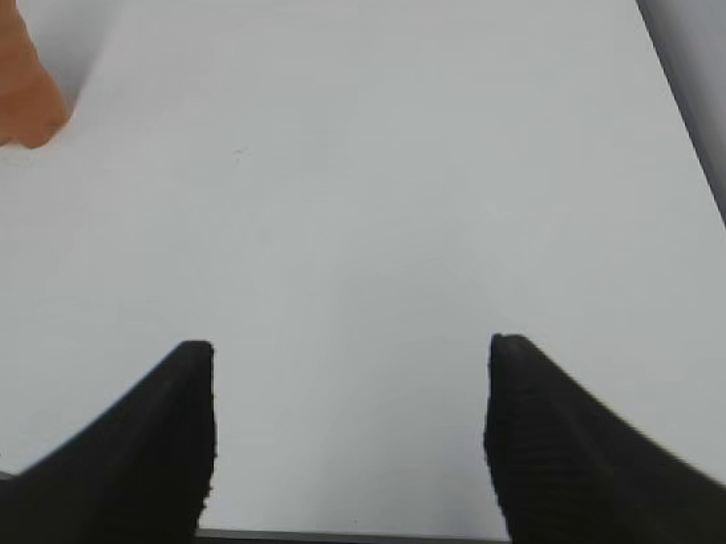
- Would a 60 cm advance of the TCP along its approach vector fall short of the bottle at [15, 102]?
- nope
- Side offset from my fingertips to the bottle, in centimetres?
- left 21.0 cm
